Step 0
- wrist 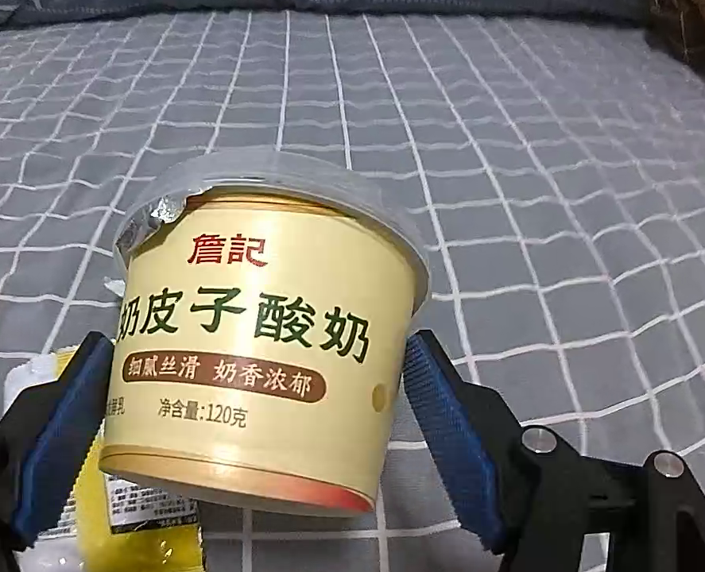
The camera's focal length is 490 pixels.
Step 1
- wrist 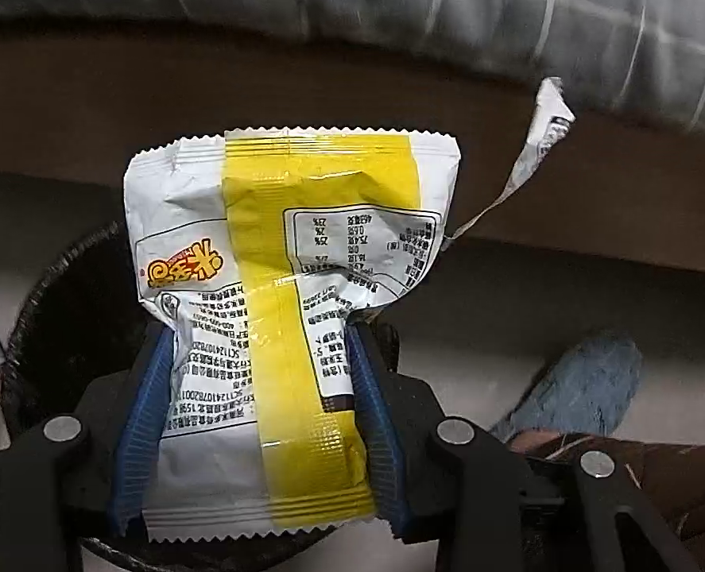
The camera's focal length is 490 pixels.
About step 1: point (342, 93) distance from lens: 23.3cm
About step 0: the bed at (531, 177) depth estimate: 32.9cm
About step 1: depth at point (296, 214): 11.4cm
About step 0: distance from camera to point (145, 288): 9.7cm
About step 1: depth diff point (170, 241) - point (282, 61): -10.0cm
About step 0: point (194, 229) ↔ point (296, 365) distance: 3.5cm
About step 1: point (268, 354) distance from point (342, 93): 16.8cm
